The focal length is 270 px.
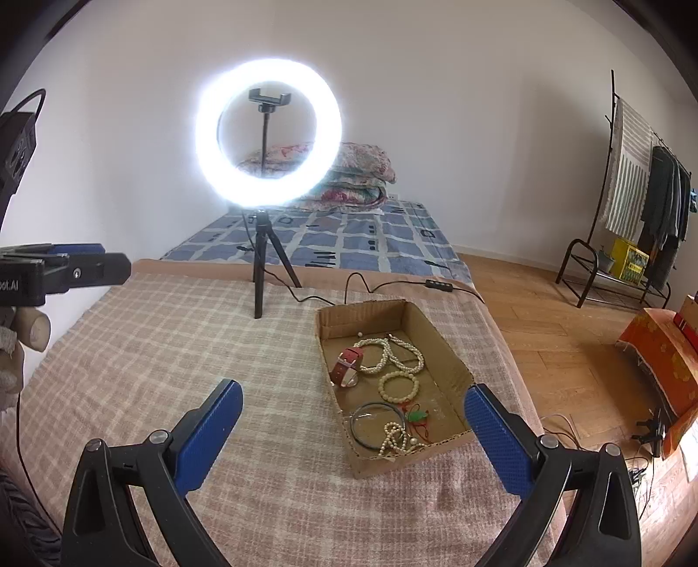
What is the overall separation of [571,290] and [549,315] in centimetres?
59.3

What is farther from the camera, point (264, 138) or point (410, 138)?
point (410, 138)

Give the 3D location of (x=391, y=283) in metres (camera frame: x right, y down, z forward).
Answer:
(0.097, -0.047, 0.634)

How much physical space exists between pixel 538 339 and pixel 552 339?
0.313ft

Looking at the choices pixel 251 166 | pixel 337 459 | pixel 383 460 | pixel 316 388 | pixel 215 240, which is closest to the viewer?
pixel 383 460

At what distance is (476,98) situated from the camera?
1144 millimetres

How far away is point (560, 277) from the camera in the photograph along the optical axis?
1.50 metres

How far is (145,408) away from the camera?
289 millimetres

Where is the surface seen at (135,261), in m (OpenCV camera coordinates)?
(-0.667, -0.131, 0.629)

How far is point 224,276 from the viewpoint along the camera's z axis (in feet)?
2.01

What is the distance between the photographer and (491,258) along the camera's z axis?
1.74 m

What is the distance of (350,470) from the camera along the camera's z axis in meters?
0.27

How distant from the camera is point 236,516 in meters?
0.20

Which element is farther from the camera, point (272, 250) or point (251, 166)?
point (251, 166)

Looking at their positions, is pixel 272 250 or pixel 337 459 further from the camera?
pixel 272 250

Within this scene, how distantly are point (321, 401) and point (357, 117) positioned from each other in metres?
1.58

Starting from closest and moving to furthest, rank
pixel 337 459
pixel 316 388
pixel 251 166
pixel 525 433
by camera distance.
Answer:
1. pixel 525 433
2. pixel 337 459
3. pixel 316 388
4. pixel 251 166

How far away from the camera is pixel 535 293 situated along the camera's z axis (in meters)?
1.37

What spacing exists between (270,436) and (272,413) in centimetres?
3.6

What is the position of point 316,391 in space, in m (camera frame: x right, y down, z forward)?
(-0.048, 0.124, 0.363)

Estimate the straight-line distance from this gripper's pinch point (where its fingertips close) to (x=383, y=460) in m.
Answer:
0.16

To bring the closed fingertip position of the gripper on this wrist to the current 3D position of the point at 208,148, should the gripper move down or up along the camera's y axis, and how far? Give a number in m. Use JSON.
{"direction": "up", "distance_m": 0.313}

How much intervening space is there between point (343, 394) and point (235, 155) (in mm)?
1300

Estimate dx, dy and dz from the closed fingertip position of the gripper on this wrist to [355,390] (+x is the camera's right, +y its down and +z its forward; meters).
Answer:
(0.005, 0.087, 0.238)

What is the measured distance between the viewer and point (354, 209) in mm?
1190

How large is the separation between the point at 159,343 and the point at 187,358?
0.268 ft

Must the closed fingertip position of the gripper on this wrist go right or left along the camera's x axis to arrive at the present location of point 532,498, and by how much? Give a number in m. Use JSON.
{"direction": "right", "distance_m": 0.043}
